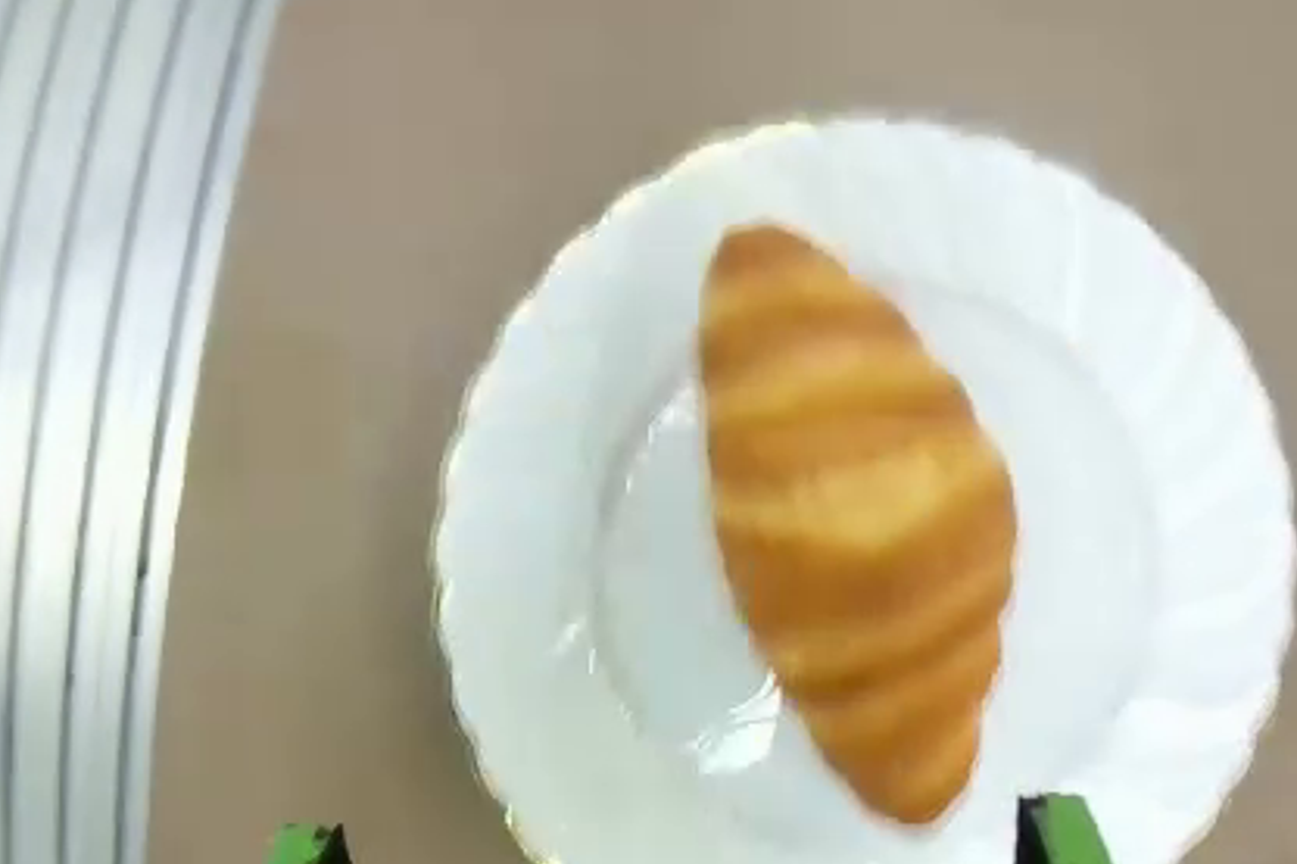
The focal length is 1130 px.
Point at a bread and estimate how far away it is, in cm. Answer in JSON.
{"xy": [858, 481], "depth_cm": 23.1}
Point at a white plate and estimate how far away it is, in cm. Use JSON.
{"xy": [653, 768], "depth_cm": 28.3}
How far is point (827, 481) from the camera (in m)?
0.233
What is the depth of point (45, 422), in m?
0.421
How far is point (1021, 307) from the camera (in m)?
0.264
